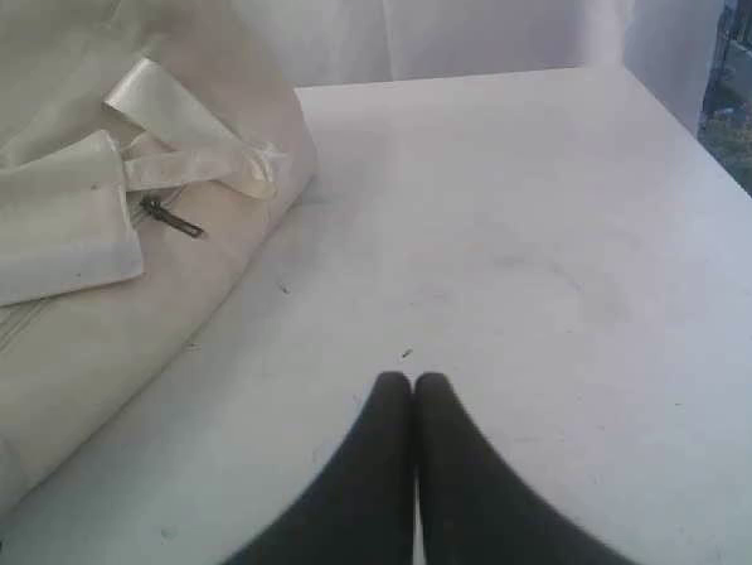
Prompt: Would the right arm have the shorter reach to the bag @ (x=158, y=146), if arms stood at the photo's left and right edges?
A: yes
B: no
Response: B

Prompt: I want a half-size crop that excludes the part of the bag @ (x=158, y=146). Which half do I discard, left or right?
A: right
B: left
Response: B

